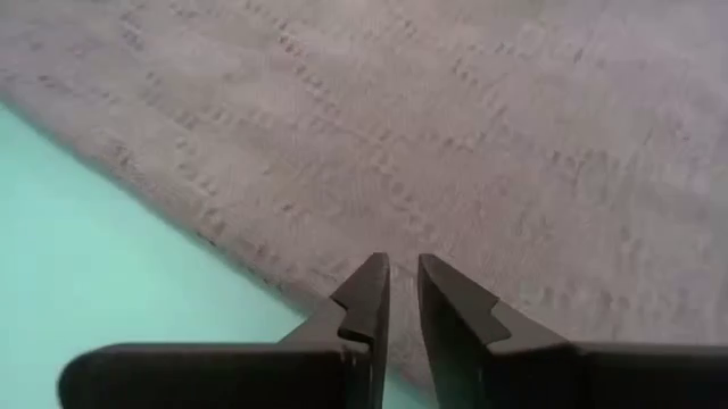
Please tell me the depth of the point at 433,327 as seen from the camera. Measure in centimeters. Approximately 8.6 cm.
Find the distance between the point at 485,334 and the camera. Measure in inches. It's roughly 2.4 in from the lens.
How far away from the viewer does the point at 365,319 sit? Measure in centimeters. Depth: 6.5 cm.
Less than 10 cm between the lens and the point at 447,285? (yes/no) yes
